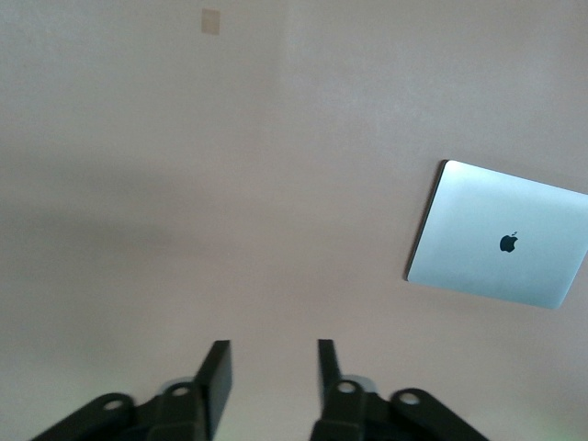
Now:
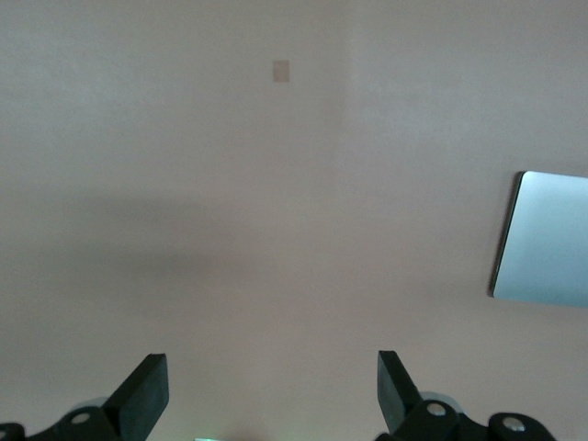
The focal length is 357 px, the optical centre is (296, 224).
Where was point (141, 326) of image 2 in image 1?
[40, 282]
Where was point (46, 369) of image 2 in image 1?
out of view
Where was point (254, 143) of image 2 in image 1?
[176, 97]
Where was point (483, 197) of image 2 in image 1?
[407, 181]
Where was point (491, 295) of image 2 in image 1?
[405, 279]
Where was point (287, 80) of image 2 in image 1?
[216, 32]
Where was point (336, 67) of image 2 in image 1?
[270, 26]
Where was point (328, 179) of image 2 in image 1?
[253, 145]
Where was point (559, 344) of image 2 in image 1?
[463, 330]
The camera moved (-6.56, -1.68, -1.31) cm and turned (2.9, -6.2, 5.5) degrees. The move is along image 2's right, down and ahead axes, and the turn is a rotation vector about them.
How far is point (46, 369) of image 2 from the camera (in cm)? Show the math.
Same point in image 1: out of view, so can't triangulate
Depth by eye: about 60.7 cm
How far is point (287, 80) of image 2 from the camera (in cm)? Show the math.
Same point in image 1: (216, 32)
Lens distortion: small
With the camera's turn undone = (216, 32) rotated by (-2.9, 6.2, -5.5) degrees = (241, 65)
Parallax in x = 241 - 287 = -46 px
Pixels from centre = 241 - 296 = -55 px
Depth = (focal length * move right - pixels from centre * move ahead) / parallax = (357 * (-6.56) - (-55) * (-1.31)) / (-46) = (-2341.92 - 72.05) / (-46) = -2413.97 / (-46) = 52.5 cm
